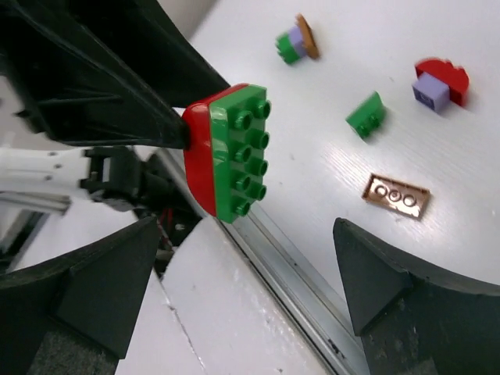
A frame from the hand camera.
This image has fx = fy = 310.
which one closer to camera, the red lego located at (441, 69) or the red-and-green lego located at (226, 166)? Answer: The red-and-green lego
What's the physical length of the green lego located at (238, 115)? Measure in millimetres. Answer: Around 59mm
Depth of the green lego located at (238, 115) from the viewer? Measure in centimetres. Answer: Around 12.8cm
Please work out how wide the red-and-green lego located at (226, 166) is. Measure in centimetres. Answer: Around 3.8cm
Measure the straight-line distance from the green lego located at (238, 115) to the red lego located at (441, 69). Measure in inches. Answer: Around 11.8in
